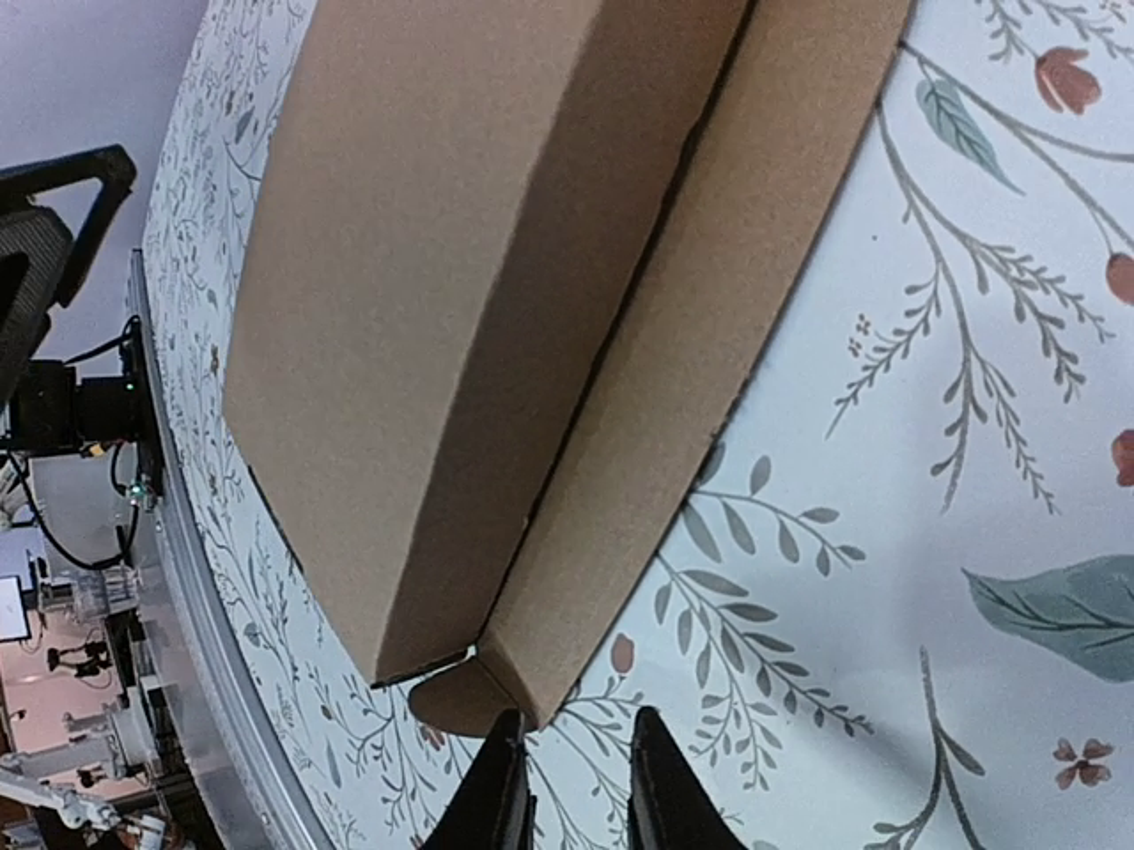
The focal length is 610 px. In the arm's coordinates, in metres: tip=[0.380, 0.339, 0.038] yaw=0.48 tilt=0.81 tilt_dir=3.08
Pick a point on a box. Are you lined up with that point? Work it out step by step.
Box: at (773, 154)
Where the gripper would land, going straight down: (669, 674)
Error right in the picture: about 0.025 m
Error up in the picture: about 0.096 m
Picture right, in the arm's axes = (cos(yaw), sin(yaw)) = (cos(0.48), sin(0.48)) = (0.887, 0.462)
Picture up, in the arm's axes = (-sin(yaw), cos(yaw)) = (-0.462, 0.887)
Move = error right * picture right + error up * picture up = 0.025 * (0.887, 0.462) + 0.096 * (-0.462, 0.887) = (-0.022, 0.097) m
Goal = tip + move = (0.380, 0.339) + (-0.022, 0.097) = (0.358, 0.436) m
Distance to move = sqrt((-0.022)^2 + 0.097^2) = 0.099 m
Lined up (within 0.02 m)? 0.099 >= 0.02, so no
